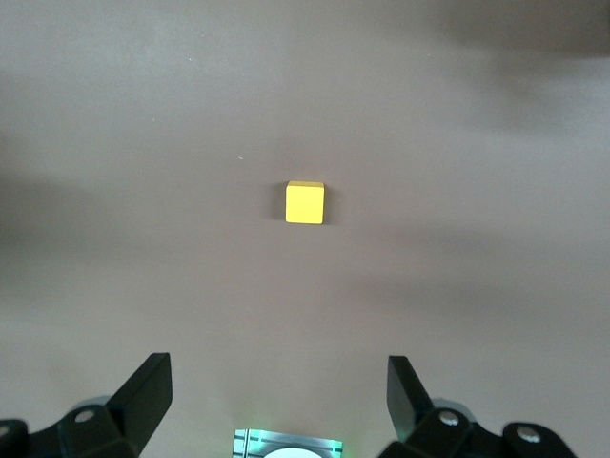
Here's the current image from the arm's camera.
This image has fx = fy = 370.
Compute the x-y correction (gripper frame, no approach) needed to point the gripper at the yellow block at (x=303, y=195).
right 0.009m; up 0.068m
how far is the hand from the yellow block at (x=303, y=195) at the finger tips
approx. 0.352m
